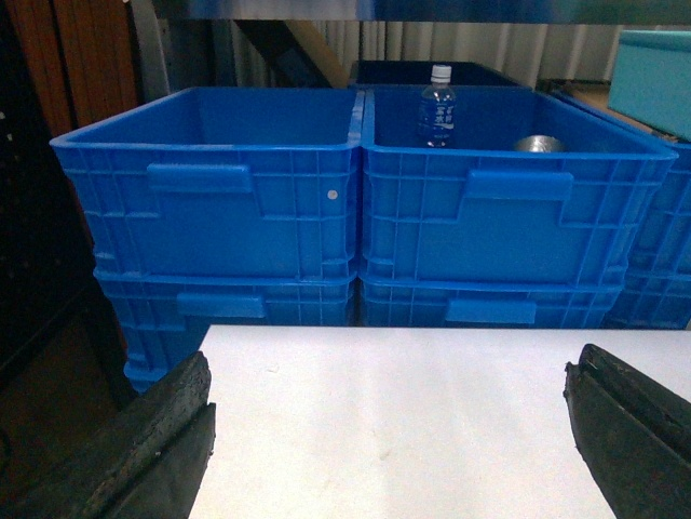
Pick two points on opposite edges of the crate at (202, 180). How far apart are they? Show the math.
Actual size ≈ 30.1 cm
Edges: (68, 175), (358, 186)
Apparent size = sqrt((358 - 68)^2 + (186 - 175)^2) = 290 px
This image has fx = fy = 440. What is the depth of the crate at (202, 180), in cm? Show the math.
Depth = focal length * actual size / apparent size = 440 * 30.1 / 290 = 45.7 cm
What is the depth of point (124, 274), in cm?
49.8
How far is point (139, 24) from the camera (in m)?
0.666
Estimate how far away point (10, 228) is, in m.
0.696
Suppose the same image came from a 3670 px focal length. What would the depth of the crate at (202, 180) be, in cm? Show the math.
Depth = focal length * actual size / apparent size = 3670 * 30.1 / 290 = 380.9 cm
